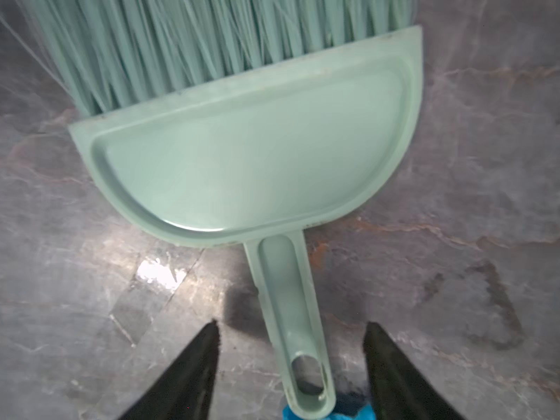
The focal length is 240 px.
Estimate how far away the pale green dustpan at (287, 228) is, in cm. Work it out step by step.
Physical size: about 12.8 cm
Edge pixels: (243, 72), (333, 386)
Apparent size = sqrt((333 - 243)^2 + (386 - 72)^2) = 327 px
Depth = focal length * physical size / apparent size = 240 * 12.8 / 327 = 9.4 cm
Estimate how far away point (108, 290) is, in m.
0.10
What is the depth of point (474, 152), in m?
0.09
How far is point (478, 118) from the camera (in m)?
0.09
